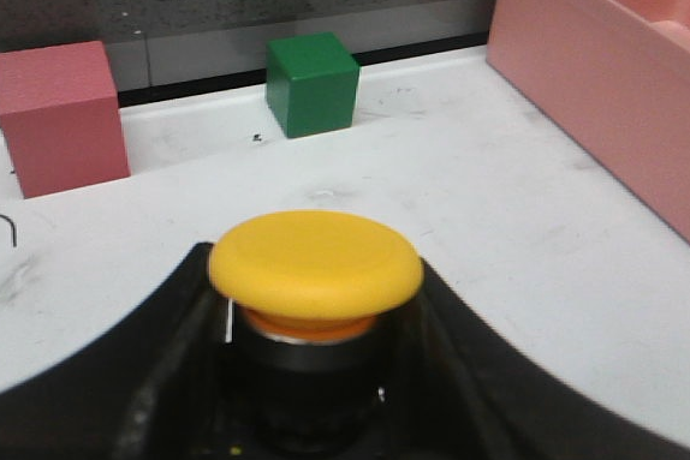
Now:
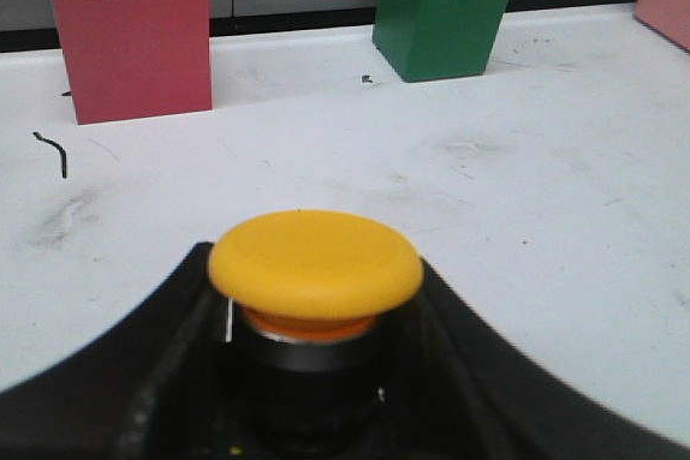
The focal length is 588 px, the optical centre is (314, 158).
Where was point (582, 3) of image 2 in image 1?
[447, 47]
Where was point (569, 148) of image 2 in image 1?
[406, 190]
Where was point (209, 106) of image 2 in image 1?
[128, 174]
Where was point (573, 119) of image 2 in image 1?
[415, 163]
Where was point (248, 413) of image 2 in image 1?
on the gripper
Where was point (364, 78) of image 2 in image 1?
[255, 137]
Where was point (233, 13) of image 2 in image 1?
[151, 84]
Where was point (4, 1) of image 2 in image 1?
out of view
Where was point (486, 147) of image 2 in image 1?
[342, 194]
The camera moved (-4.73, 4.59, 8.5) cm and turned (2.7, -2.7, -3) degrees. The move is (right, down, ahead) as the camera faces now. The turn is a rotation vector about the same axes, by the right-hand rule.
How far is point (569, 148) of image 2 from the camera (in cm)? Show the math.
Same point in image 1: (406, 190)
Lens distortion: small
Corrected for the turn = (406, 190) rotated by (-2.7, 2.7, 3) degrees = (432, 224)
Shift in x = 432 − 569 = -137 px
Pixels from centre = 432 − 314 = 118 px
Depth = (focal length × move right − pixels from centre × move ahead) / shift = (588 × (-4.73) − 118 × 8.5) / (-137) = (-2781.24 − 1003) / (-137) = -3784.24 / (-137) = 27.6 cm
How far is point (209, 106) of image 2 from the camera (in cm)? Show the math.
Same point in image 1: (128, 174)
Lens distortion: small
Corrected for the turn = (128, 174) rotated by (-2.7, 2.7, 3) degrees = (156, 192)
Shift in y = 192 − 106 = 86 px
Pixels from centre = 192 − 158 = 34 px
Depth = (focal length × move down − pixels from centre × move ahead) / shift = (588 × 4.59 − 34 × 8.5) / 86 = (2698.92 − 289) / 86 = 2409.92 / 86 = 28.0 cm
